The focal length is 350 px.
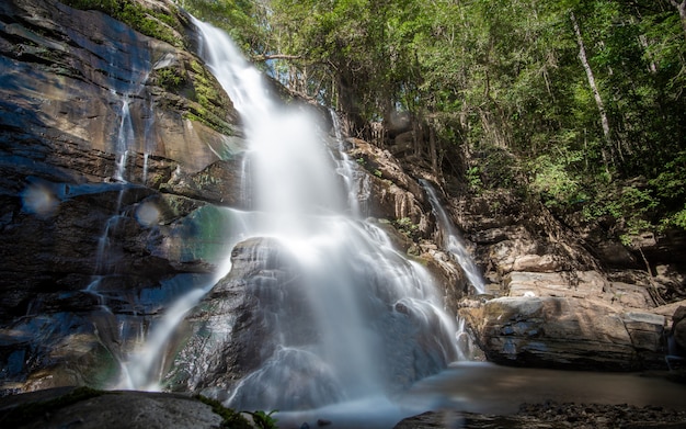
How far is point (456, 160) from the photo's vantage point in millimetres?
21078

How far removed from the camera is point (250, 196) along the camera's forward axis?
35.6 feet

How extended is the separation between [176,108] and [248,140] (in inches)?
101

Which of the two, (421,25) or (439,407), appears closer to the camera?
(439,407)

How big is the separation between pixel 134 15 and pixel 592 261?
1880 cm

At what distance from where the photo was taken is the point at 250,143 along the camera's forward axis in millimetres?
12391

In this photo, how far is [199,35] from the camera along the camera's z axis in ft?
50.9

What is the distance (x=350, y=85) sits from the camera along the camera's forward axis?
65.6 ft

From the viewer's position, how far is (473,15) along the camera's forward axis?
55.6ft

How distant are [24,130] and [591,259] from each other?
1787 cm

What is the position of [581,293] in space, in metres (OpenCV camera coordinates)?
(7.77, 2.57, 11.47)

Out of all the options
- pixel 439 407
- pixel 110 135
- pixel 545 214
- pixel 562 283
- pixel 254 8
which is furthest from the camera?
pixel 254 8

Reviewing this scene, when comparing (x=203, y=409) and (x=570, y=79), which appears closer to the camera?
(x=203, y=409)

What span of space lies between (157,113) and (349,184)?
684 centimetres

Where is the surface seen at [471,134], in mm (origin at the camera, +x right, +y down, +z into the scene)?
(7283, -4525, 19906)

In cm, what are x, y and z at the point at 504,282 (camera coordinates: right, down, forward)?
(605, 254, 1317)

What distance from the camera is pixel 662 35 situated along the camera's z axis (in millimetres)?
11680

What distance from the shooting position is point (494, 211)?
16.0 metres

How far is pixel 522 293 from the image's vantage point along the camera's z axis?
11.5m

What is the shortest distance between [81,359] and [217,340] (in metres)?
2.01

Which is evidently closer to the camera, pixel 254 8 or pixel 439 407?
pixel 439 407

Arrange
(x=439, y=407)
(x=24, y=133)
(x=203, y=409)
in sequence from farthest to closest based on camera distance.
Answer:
(x=24, y=133)
(x=439, y=407)
(x=203, y=409)

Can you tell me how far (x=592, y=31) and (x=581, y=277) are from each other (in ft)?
38.1
